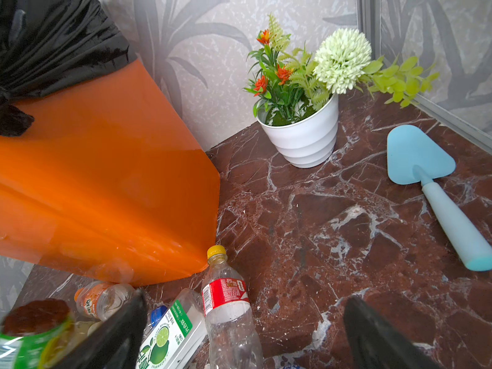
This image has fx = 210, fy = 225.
The correct sideways move for the gripper to avoid the blue trowel located at (428,179) is to the left.
Considering only the image's vertical axis, the way the red-labelled bottle located at (226,292) lies from the blue trowel located at (428,179) is down.
If the robot picked up the red-labelled bottle located at (226,292), it would carry it to the blue trowel located at (428,179) by moving it to the right in the frame.
